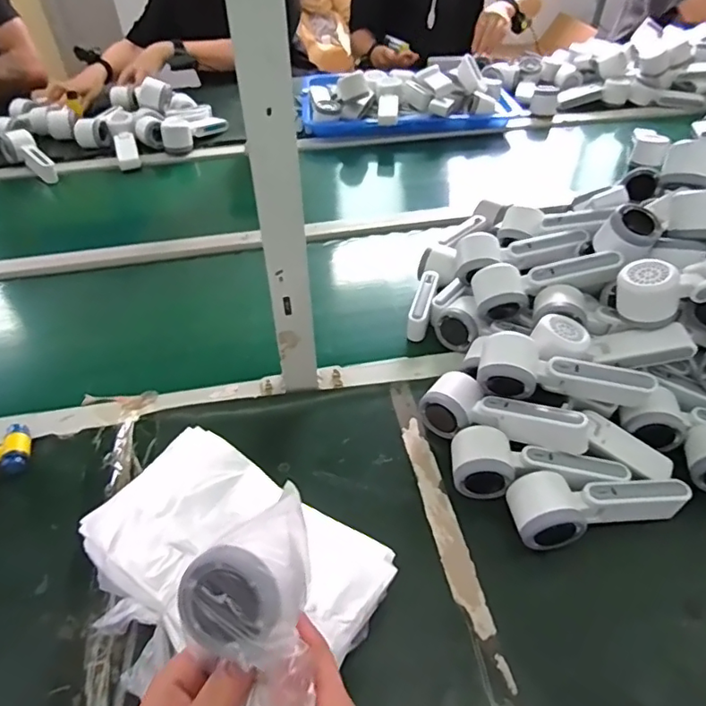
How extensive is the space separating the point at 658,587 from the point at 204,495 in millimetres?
412

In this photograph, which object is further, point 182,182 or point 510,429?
point 182,182

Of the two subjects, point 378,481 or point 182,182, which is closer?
point 378,481

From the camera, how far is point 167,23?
1469mm

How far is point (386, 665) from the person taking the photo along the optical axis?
0.436m

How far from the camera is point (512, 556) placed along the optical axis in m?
0.517

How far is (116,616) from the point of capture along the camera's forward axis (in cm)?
41.3

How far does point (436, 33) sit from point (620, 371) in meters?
1.298

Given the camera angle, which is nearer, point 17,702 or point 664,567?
point 17,702

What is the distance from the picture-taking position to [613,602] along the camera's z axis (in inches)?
18.78

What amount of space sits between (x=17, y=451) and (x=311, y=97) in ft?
3.139

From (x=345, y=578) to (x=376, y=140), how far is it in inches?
38.16

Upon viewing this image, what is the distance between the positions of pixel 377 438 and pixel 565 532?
208mm

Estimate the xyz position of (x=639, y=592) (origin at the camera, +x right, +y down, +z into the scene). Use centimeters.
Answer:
(25.1, 21.0, 48.0)

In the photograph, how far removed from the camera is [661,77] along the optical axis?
1.252 m

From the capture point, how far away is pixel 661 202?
663 millimetres

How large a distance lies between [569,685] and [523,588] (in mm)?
80

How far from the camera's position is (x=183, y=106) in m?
1.180

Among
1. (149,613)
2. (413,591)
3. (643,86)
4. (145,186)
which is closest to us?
(149,613)

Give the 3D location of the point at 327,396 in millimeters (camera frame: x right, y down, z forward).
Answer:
(-30, 51, 630)

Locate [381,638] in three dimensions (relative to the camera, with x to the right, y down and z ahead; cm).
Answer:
(2.3, 23.6, 44.8)

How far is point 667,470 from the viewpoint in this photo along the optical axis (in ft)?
1.789

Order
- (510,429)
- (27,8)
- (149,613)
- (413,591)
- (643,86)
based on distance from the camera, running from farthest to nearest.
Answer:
1. (27,8)
2. (643,86)
3. (510,429)
4. (413,591)
5. (149,613)
